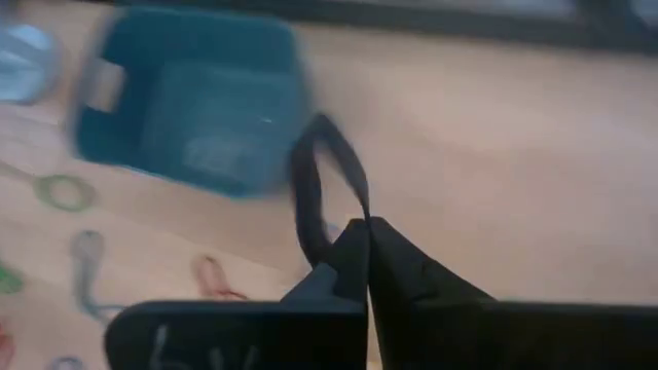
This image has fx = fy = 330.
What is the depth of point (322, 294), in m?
0.060
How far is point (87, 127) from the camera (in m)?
0.298
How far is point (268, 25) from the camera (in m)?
0.262
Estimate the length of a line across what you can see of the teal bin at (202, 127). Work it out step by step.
Actual size ≈ 20.6 cm
Edges: (86, 66), (307, 121)
Apparent size = √((307 - 86)² + (121 - 66)²) = 228 px
